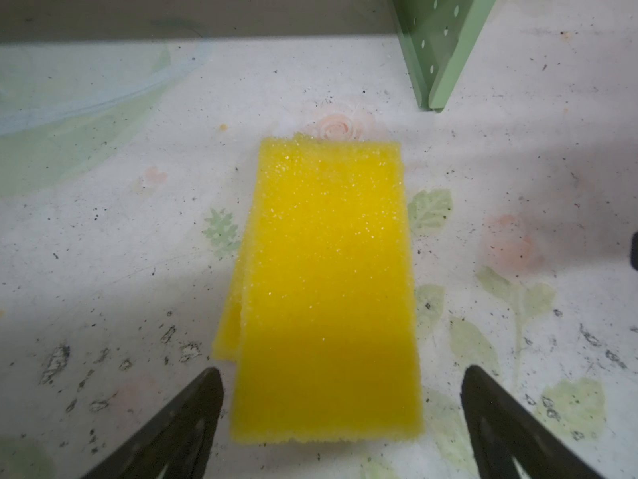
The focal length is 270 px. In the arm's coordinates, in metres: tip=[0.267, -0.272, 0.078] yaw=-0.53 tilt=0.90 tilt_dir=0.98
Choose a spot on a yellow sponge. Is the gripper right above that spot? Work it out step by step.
Yellow sponge: at (327, 371)
Spot straight below the gripper: (341, 386)
Offset right in the picture ≈ -0.005 m
Offset up in the picture ≈ 0.005 m
Picture right, in the arm's axes = (cos(yaw), sin(yaw)) = (cos(-0.53), sin(-0.53)) = (0.863, -0.506)
Picture up, in the arm's axes = (-sin(yaw), cos(yaw)) = (0.506, 0.863)
Move = offset right × picture right + offset up × picture up = -0.005 × (0.863, -0.506) + 0.005 × (0.506, 0.863) = (-0.002, 0.007) m
New position = tip + move = (0.267, -0.272) + (-0.002, 0.007) = (0.265, -0.265) m
Distance to move = √((-0.002)² + 0.007²) = 0.007 m
Lined up (within 0.02 m)? 0.007 < 0.02, so yes
